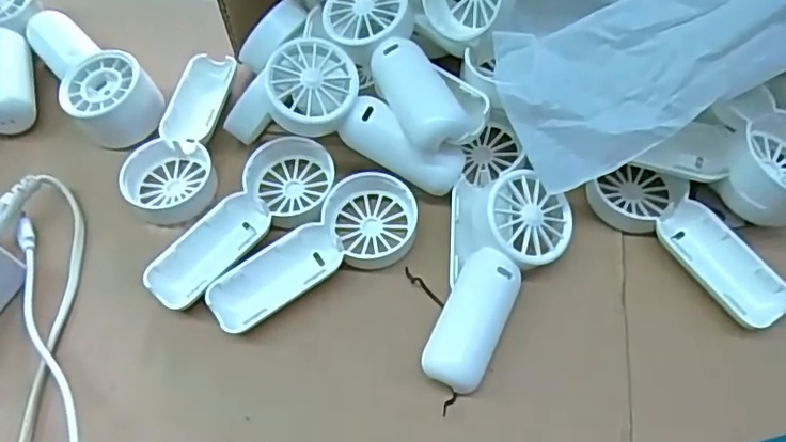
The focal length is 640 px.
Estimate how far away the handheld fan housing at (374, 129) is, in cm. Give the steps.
Opposite edges: (271, 57), (462, 169)
Physical span ≈ 11.4 cm
Span in the image = √((462 − 271)² + (169 − 57)²) = 221 px
Depth = focal length × physical span ÷ span in the image = 640 × 11.4 ÷ 221 = 33.0 cm
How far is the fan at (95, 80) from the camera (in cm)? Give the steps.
Opposite edges: (33, 14), (148, 137)
Physical span ≈ 10.0 cm
Span in the image = √((148 − 33)² + (137 − 14)²) = 168 px
Depth = focal length × physical span ÷ span in the image = 640 × 10.0 ÷ 168 = 38.1 cm
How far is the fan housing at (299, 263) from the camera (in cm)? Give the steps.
Opposite edges: (223, 331), (407, 185)
Physical span ≈ 11.7 cm
Span in the image = √((407 − 223)² + (331 − 185)²) = 235 px
Depth = focal length × physical span ÷ span in the image = 640 × 11.7 ÷ 235 = 31.9 cm
